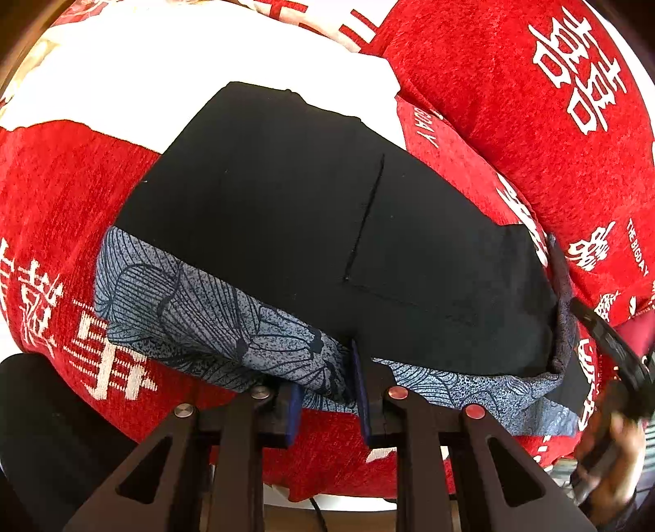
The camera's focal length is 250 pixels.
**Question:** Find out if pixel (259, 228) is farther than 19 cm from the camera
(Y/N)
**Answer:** N

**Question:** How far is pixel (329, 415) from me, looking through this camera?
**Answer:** 12.8 cm.

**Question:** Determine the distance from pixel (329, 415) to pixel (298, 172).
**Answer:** roughly 13.4 cm

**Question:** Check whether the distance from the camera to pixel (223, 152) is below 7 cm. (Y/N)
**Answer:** N

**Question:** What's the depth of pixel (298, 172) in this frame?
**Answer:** Estimated at 12.2 cm.

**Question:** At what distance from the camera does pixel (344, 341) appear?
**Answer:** Looks like 11.7 cm.

